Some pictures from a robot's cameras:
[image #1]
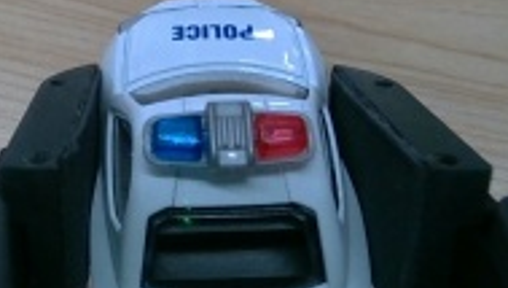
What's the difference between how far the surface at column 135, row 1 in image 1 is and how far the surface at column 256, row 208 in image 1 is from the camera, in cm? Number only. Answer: 7.9
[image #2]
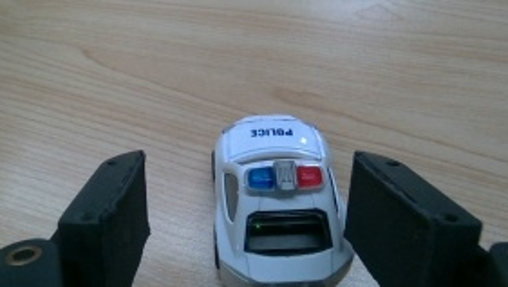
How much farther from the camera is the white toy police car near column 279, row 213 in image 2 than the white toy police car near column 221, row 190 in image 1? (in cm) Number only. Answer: 3.4
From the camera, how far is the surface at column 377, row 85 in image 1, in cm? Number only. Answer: 9.4
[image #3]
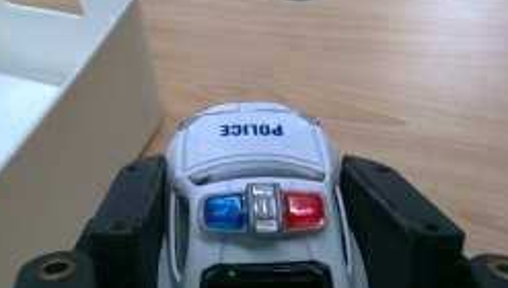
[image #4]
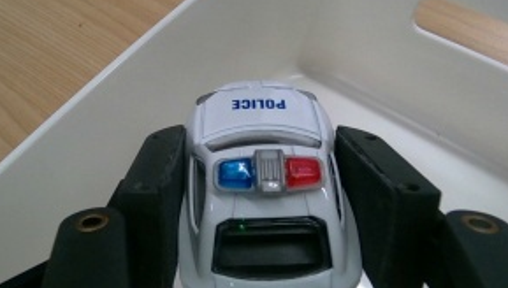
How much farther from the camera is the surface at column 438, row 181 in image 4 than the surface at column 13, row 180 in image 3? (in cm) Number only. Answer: 5.1
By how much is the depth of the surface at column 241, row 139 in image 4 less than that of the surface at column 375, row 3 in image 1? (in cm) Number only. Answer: 6.9
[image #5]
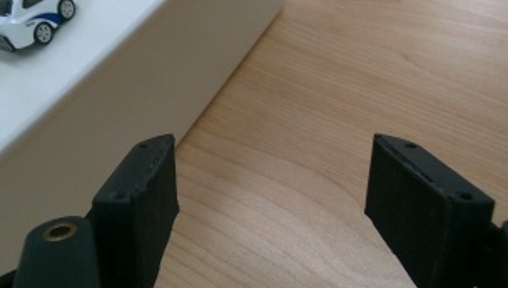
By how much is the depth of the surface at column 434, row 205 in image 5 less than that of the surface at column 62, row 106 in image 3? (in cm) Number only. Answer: 9.9
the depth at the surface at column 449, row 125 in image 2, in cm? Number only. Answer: 16.4
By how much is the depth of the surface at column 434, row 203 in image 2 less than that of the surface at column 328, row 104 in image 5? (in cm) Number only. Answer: 13.3
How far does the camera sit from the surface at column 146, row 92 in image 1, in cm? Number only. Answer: 7.8
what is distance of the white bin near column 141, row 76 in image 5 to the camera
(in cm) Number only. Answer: 13.1
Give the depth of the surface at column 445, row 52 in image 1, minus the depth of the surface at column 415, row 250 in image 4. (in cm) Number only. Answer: 7.6
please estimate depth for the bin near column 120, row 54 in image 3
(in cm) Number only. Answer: 20.7
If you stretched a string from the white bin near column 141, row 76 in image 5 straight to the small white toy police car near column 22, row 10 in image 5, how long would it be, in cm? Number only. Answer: 15.6
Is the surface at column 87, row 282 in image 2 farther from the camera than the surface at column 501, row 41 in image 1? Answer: no
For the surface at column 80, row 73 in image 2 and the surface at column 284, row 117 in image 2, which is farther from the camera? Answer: surface at column 80, row 73 in image 2
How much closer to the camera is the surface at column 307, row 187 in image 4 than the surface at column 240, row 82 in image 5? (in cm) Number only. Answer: 13.8
